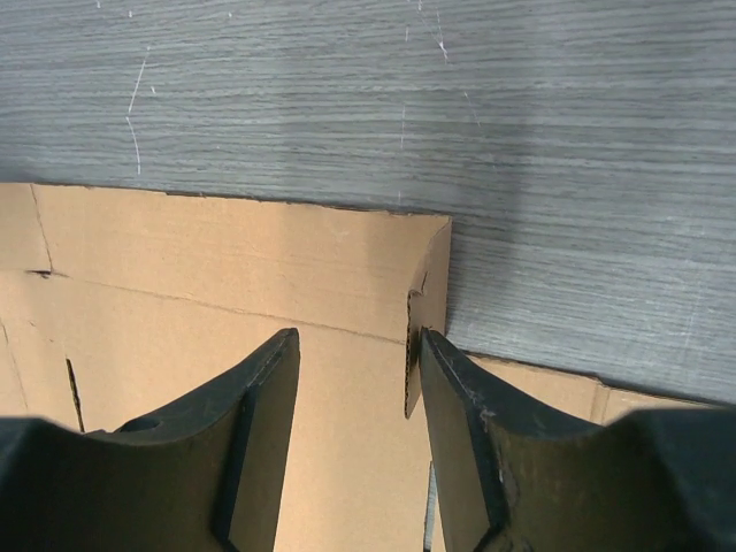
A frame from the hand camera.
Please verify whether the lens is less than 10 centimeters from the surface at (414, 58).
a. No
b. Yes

a. No

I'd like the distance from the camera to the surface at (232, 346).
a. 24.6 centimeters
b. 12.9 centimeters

a. 24.6 centimeters

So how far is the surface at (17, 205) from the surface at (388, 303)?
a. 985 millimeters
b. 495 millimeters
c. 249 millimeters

c. 249 millimeters

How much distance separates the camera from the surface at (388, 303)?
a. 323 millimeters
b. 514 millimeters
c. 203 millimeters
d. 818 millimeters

c. 203 millimeters

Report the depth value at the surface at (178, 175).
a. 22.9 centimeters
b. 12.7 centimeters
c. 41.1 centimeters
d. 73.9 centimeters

a. 22.9 centimeters

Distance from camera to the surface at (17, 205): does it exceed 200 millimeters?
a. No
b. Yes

b. Yes

